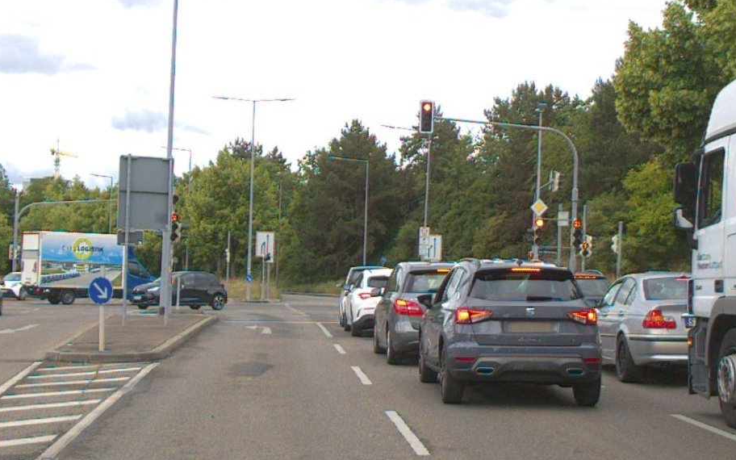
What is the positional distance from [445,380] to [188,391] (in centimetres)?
324

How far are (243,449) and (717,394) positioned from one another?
205 inches

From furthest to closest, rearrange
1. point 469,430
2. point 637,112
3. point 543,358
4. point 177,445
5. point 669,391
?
point 637,112
point 669,391
point 543,358
point 469,430
point 177,445

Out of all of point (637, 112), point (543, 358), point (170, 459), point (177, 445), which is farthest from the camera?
point (637, 112)

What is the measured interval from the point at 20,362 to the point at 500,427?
32.3ft

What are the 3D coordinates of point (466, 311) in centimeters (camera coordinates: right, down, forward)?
(105, 83, 1395)

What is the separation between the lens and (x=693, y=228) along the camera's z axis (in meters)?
13.4

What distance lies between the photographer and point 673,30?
2999 cm

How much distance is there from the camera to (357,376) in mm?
17643

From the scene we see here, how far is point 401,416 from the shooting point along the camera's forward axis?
1292 centimetres

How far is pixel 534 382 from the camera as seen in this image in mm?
14497

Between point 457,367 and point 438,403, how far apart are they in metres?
0.49

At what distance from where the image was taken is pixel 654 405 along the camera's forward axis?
14518mm

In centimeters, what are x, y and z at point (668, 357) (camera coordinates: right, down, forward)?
(381, 155, 1673)

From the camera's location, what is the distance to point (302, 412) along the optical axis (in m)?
13.1

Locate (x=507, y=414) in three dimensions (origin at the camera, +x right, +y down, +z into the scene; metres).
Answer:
(1.43, 1.80, 13.45)

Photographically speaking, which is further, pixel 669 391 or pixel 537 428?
pixel 669 391

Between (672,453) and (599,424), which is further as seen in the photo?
(599,424)

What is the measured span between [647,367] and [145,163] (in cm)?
1548

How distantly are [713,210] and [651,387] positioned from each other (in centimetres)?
384

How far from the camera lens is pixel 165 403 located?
13.7 metres

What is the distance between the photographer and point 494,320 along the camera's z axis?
45.3 feet
